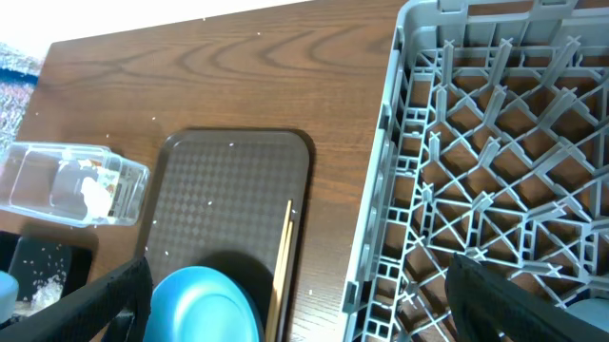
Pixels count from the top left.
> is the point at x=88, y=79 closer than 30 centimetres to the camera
Nope.
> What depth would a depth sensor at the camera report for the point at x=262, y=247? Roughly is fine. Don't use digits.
Forty-five centimetres.
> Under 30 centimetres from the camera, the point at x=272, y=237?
Nope.
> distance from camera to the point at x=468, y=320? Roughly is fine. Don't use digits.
Nine centimetres.
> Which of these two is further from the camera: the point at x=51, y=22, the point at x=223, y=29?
The point at x=51, y=22.
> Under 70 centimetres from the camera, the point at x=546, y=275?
Yep.
